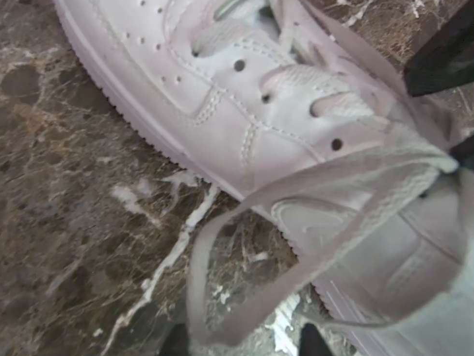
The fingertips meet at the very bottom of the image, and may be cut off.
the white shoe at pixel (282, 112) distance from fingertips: 7 cm
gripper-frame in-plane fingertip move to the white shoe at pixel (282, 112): right by 1 cm and up by 5 cm
